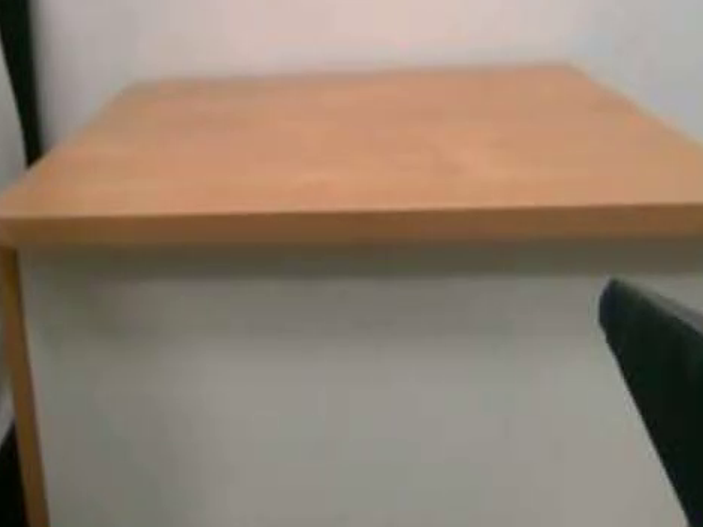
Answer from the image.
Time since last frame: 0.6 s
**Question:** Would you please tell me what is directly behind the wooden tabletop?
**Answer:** A pale, plain wall is behind the tabletop.

**Question:** Looking from the camera, how much further away is point [152, 99] than point [45, 505]? I need it in millimeters. Tell me briefly.
**Answer:** Around 185 millimeters deeper.

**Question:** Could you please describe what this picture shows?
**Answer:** A slightly blurry view of a bare, light-brown wooden table against a pale wall, with a dark object poking in at the lower right.

**Question:** Work out how far the table near [381, 150] is from the camera's viewpoint. I need it in millimeters. Tell me briefly.
**Answer:** Its depth is about 440 millimeters.

**Question:** the depth at point [387, 460]? I need it in millimeters. Tell me briefly.
**Answer:** Around 404 millimeters.

**Question:** Distance from camera to point [381, 9]: does it exceed 1000 millimeters? (Y/N)
**Answer:** N

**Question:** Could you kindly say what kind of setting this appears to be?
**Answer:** It appears to be indoors, in a room with pale walls.

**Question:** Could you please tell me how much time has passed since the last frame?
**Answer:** 0.6 s

